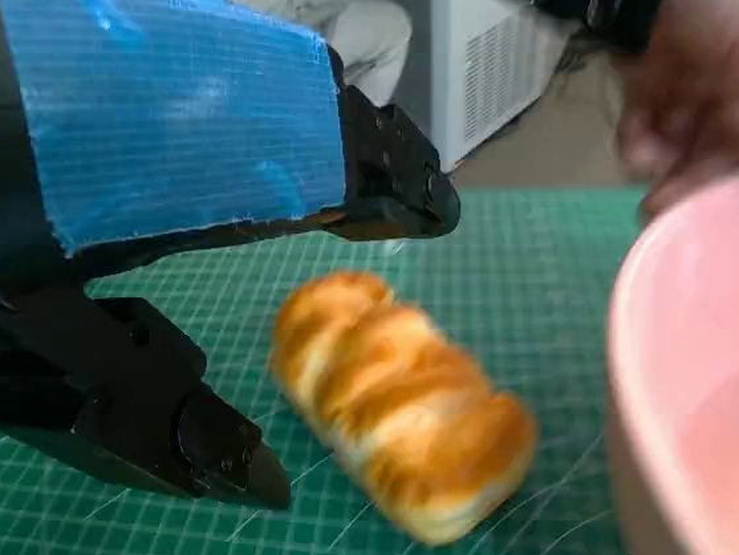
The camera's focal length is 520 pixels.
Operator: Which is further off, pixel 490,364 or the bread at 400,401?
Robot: pixel 490,364
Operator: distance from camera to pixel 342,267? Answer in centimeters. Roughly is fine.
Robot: 29
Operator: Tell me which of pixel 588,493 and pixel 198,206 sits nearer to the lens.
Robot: pixel 198,206
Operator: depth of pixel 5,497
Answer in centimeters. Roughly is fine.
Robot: 20
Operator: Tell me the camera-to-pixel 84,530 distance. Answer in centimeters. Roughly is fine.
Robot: 19
